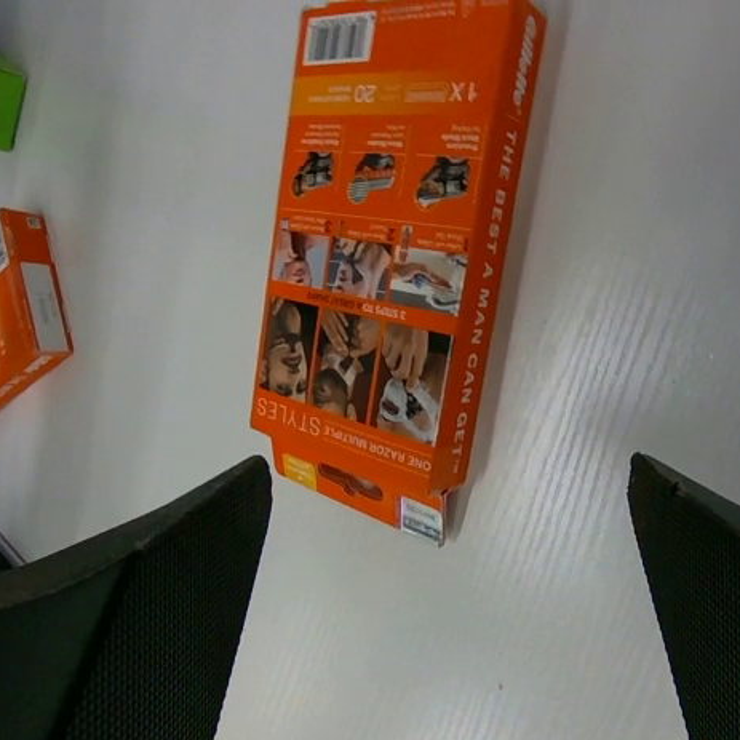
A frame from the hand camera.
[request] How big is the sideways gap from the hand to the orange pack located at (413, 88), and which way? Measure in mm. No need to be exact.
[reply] The sideways correction needed to align the end effector with the orange pack located at (413, 88) is 12 millimeters left.
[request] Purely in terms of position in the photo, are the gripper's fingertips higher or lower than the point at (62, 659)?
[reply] The gripper's fingertips are higher in the photo.
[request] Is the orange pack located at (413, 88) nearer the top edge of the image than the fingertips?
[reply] Yes.
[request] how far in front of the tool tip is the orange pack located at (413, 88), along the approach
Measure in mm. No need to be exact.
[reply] To be level with the orange pack located at (413, 88), the gripper must still advance 141 millimeters.
